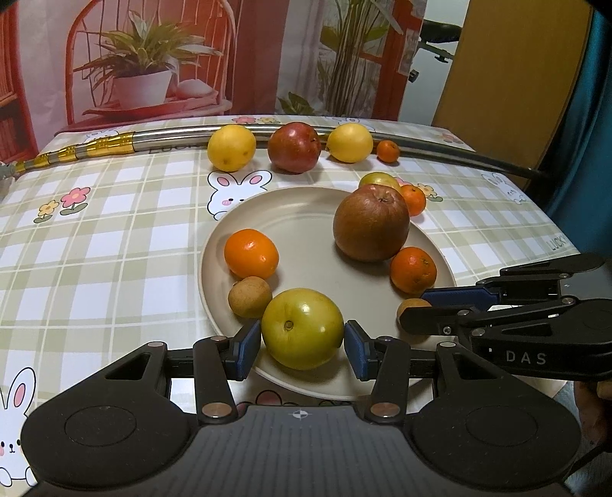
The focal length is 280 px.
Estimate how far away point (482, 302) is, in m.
0.141
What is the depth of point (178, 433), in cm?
4.7
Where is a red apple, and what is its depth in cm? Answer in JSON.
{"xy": [294, 147], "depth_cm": 28.6}
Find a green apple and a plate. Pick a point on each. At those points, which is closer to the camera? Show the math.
Green apple: pixel (302, 325), depth ≈ 12.7 cm
Plate: pixel (296, 216), depth ≈ 24.9 cm
Compare the depths: 12.7 < 24.9
Closer: green apple
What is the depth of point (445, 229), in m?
0.291
